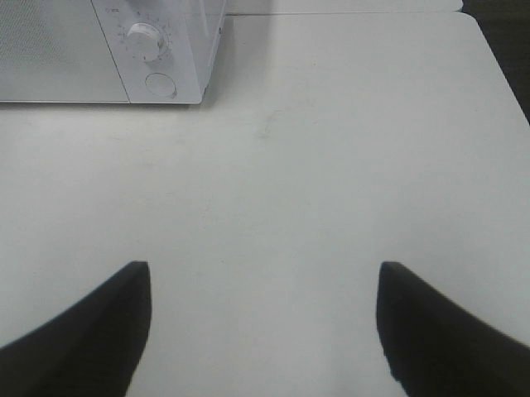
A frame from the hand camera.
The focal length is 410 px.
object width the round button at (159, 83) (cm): 3.5
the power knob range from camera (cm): 44.0
